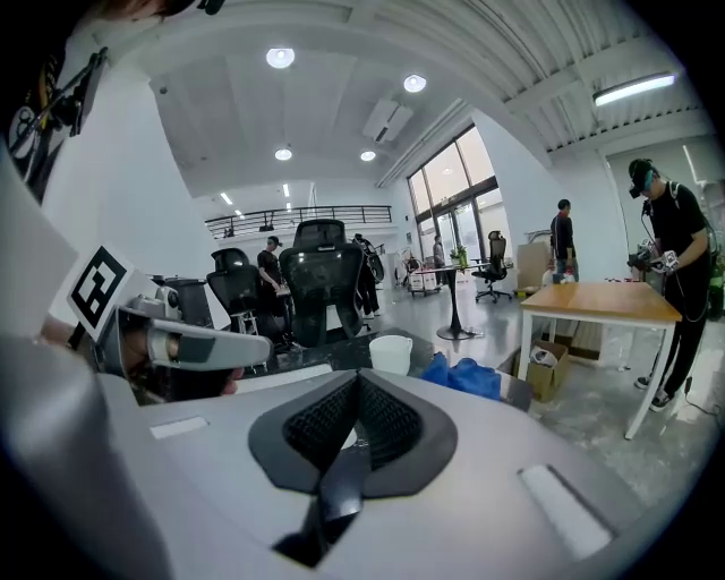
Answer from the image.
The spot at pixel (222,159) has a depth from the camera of 11.3 feet.
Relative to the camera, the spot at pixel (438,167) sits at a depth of 14.3 feet.
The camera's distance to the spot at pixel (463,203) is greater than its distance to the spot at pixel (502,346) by 9.0 feet.
